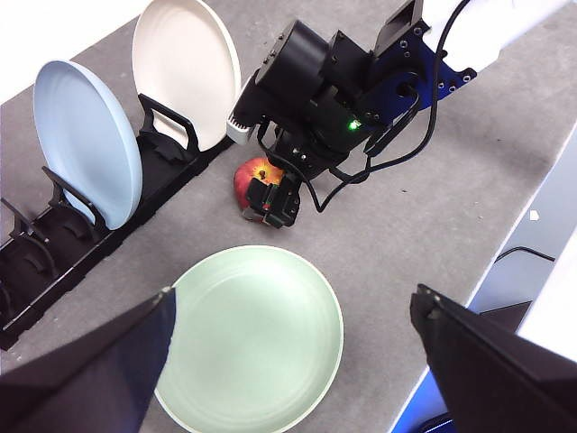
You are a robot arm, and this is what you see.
Can you tell me whether the spot at [149, 361] or the spot at [336, 201] is closer to the camera?
Answer:
spot at [149, 361]
how far away is the spot at [165, 219] from the camera in this shot
Use cm. Number only.
Answer:
54.8
Taking the spot at [389, 126] as the closer one, how much farther is the spot at [290, 278] (cm)? Number only.
Answer:
10.4
closer to camera: the spot at [399, 111] or the spot at [371, 351]?
Answer:
spot at [399, 111]
Measure how far the spot at [149, 361] and the spot at [165, 219] are from each other. Use cm. Number only.
Answer:
45.9
